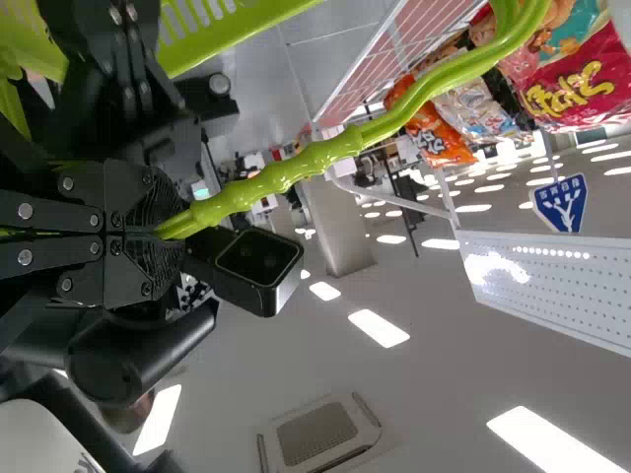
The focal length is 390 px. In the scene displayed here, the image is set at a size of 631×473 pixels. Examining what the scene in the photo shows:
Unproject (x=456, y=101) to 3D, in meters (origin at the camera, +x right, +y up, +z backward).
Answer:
(0.229, 0.212, -0.620)

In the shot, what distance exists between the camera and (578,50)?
422 millimetres

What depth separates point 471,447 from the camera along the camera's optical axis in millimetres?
2185

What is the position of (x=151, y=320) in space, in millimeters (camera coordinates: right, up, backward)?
(-141, -76, -332)

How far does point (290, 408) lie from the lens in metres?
3.127

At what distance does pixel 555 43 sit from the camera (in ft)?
1.410

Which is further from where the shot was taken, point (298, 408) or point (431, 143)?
point (298, 408)

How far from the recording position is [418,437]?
239.8 centimetres

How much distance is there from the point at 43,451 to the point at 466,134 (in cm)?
71.6

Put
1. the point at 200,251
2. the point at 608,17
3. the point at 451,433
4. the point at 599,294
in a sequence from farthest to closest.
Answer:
the point at 451,433 → the point at 599,294 → the point at 608,17 → the point at 200,251

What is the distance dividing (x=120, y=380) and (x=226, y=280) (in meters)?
0.160

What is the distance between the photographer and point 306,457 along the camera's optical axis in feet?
8.097

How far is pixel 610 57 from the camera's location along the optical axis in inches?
15.99

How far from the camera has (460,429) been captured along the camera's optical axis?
92.44 inches

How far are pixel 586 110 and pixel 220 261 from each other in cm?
47.1

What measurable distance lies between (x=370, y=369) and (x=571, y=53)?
3.226 m

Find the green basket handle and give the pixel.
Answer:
(325, 152)

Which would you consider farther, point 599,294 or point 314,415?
point 314,415
